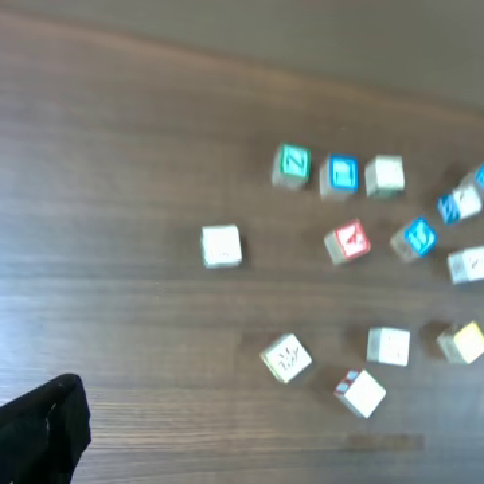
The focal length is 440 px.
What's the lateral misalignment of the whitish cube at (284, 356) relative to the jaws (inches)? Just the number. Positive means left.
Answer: +0.6
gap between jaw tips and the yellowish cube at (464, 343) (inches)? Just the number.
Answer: 14.8
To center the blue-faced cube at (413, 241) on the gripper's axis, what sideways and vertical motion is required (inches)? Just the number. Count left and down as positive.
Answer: (-4.4, +4.7)
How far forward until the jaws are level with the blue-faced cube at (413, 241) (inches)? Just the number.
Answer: 12.8
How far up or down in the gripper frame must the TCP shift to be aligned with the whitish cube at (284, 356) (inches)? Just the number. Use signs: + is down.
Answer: +7.2
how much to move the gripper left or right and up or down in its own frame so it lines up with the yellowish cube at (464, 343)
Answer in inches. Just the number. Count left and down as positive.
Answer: (-6.2, +8.1)
